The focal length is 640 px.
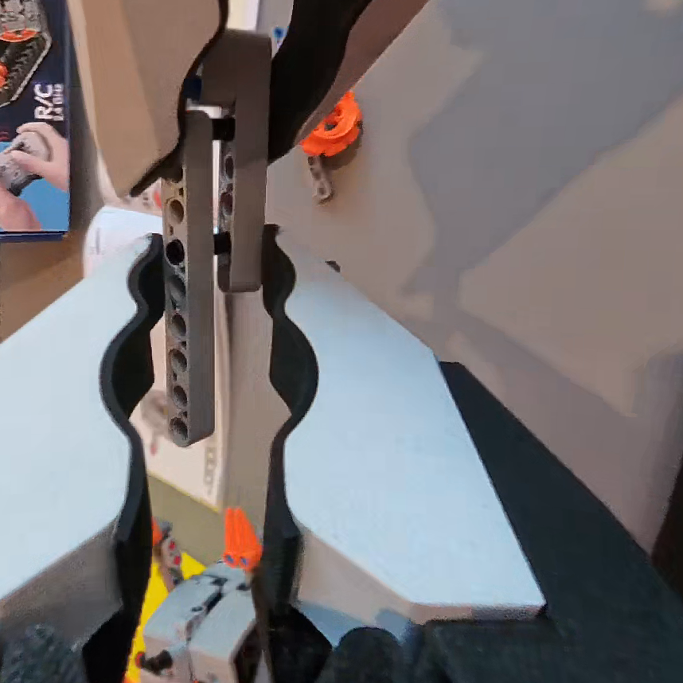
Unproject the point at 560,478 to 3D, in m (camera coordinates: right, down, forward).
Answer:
(0.025, 0.016, 0.085)

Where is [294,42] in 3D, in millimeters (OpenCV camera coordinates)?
(-10, -60, 123)

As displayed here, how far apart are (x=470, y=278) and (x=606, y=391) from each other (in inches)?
2.69

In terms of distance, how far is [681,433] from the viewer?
0.269 metres

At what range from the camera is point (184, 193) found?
122 millimetres

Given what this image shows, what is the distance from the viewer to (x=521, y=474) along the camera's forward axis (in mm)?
84

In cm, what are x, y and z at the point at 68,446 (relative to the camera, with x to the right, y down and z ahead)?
(-3.5, 1.3, 7.7)

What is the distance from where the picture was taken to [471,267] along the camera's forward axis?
0.296m

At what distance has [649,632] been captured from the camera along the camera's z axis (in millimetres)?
70

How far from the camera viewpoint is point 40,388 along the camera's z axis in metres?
0.085

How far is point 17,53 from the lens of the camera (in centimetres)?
36.1

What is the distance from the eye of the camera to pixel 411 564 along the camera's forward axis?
0.072 metres

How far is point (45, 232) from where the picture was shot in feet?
1.325
